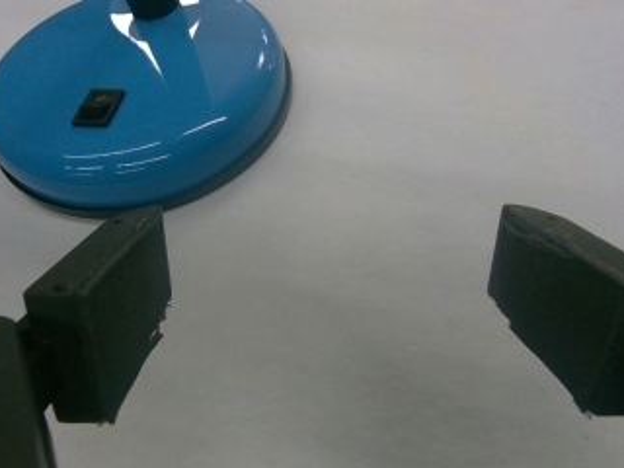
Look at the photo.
### What's the depth of the point at 324,88 in this frame? (Unit: cm) Answer in JSON.
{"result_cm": 20.6}

### Camera distance of the point at 470,160? (Unit: cm) Answer in JSON.
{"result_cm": 17.8}

### For my depth test, please say which of the point at 277,334 and the point at 311,82 is the farther object. Answer in JSON.
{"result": "point at 311,82"}

### What's the camera depth reading for the point at 498,426? (Unit: cm) Answer in JSON.
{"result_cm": 12.4}

### How far away does the point at 418,156 sit from the point where this was shot? (Unit: cm) Answer in JSON.
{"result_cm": 18.1}

